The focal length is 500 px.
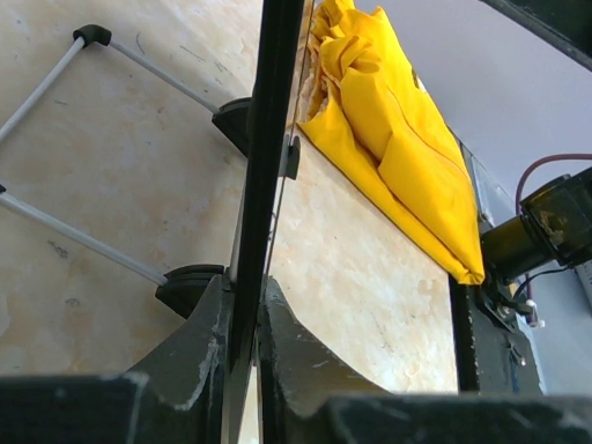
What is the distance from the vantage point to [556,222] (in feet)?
1.78

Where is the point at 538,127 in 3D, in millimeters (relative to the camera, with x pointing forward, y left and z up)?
(836, -382, 150)

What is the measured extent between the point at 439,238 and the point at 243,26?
11.12 inches

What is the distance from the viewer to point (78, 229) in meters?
0.22

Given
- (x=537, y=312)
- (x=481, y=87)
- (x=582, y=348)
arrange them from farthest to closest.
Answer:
(x=481, y=87) → (x=582, y=348) → (x=537, y=312)

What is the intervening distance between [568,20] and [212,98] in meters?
0.23

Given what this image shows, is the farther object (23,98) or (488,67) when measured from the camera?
(488,67)

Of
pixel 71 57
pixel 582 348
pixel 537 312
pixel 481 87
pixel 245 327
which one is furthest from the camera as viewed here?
pixel 481 87

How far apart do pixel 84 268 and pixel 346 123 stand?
298 millimetres

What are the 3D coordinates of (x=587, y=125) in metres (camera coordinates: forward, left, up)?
(0.821, -0.449, 0.150)

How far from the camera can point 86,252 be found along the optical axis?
0.721 ft

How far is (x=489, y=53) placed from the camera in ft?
2.56

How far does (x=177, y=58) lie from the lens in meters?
0.36

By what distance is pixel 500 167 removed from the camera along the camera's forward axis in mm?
888

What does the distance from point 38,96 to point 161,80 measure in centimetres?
10.3

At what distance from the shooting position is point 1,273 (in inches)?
7.29

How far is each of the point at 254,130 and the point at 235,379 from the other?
6.0 cm

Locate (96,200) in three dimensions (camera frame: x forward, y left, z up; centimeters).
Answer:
(23.9, 9.9, 1.1)

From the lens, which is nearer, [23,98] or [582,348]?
[23,98]

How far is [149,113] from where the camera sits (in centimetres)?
30.4

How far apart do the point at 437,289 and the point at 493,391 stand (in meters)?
0.10

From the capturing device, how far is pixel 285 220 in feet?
1.17

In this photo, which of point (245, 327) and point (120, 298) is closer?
point (245, 327)
